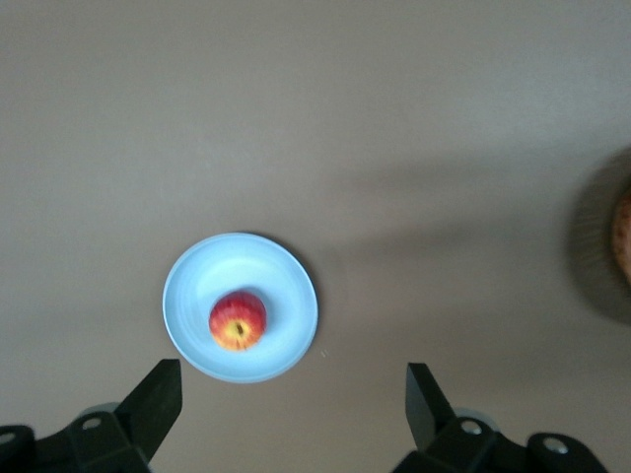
How far in front of the tool tip does the apple sit along the approach axis, ignoring sideways offset? Give it in mm. Format: JSON Answer: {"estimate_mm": 281}
The blue plate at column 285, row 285 — left of the gripper or not? Format: JSON Answer: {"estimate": true}
is the apple left of the jaws
Format: JSON Answer: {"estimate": true}
Suppose you drive the end effector forward by 500mm. Would you still come up short of the blue plate? Format: JSON Answer: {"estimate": false}
